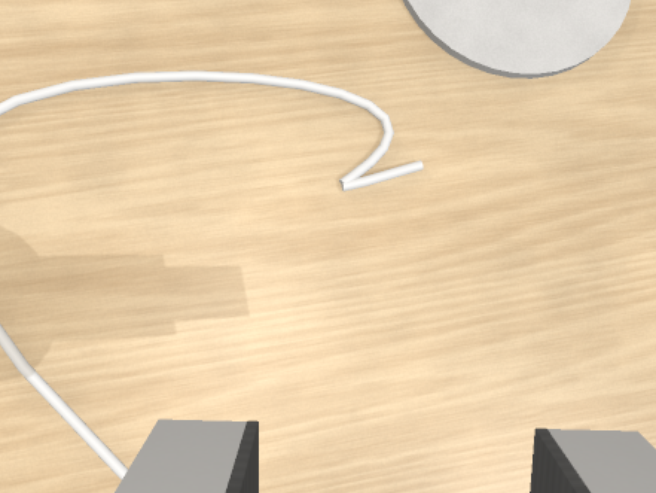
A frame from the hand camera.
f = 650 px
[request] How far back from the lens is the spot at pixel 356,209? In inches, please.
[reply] 8.7 in.
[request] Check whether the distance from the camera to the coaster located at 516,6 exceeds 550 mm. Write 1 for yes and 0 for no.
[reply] 0
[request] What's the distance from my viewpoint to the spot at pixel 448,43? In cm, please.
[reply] 23.1 cm.
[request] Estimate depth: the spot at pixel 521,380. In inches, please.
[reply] 8.6 in.
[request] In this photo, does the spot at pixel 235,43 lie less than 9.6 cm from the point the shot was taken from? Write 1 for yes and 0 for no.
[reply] 0
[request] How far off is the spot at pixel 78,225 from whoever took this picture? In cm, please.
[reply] 20.8 cm.
